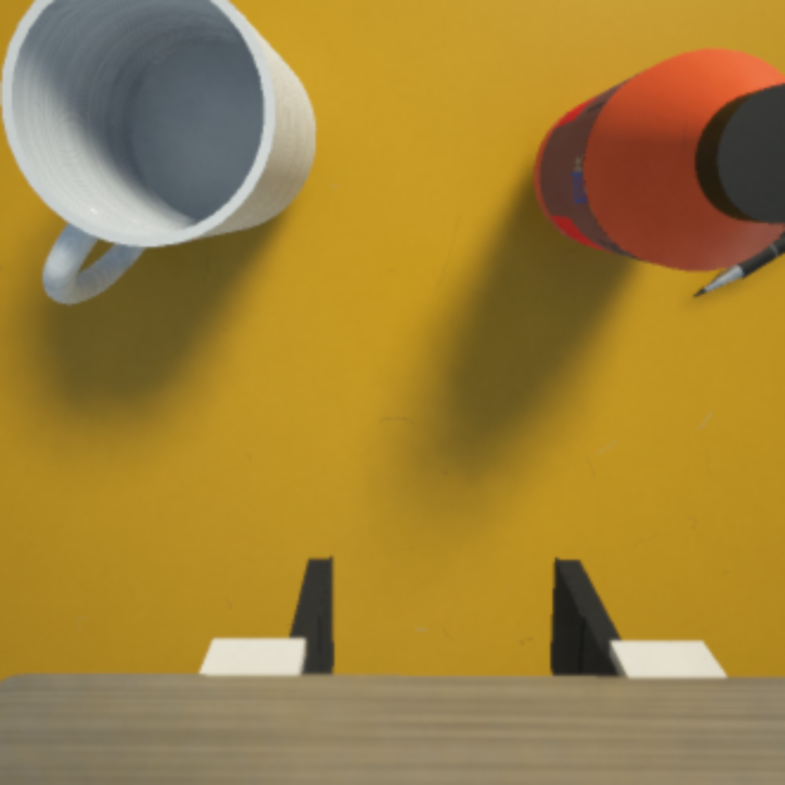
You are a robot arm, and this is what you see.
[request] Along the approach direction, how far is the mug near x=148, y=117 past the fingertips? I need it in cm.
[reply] 17.6 cm more.
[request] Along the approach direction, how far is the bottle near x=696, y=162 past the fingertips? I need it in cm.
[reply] 4.2 cm more.
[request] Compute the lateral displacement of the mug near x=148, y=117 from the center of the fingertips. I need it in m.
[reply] Probably 0.110 m to the left.
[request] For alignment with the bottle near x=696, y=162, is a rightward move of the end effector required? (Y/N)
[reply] Y
